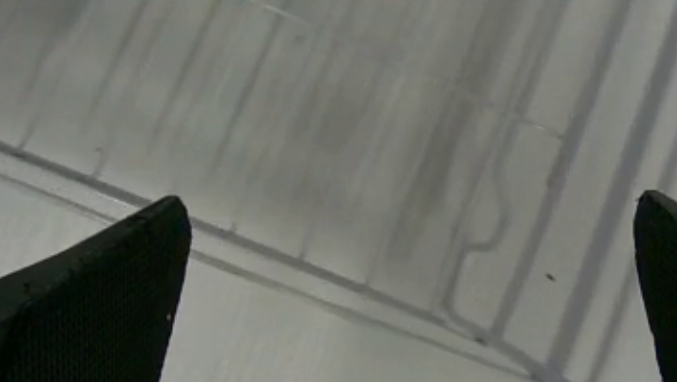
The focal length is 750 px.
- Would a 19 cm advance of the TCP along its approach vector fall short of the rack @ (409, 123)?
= No.
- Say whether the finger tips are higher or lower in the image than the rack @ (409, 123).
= Lower.
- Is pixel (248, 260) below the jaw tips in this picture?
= Yes.
